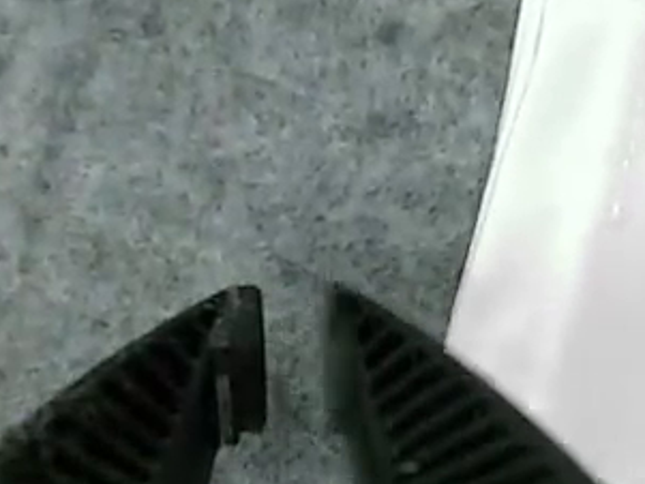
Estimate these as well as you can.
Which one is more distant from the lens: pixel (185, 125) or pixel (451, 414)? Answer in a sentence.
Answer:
That's pixel (185, 125).
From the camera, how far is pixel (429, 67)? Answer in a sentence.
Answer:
The depth is 167 mm.
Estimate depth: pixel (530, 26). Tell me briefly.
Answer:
167 mm.
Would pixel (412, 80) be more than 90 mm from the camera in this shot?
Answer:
Yes.
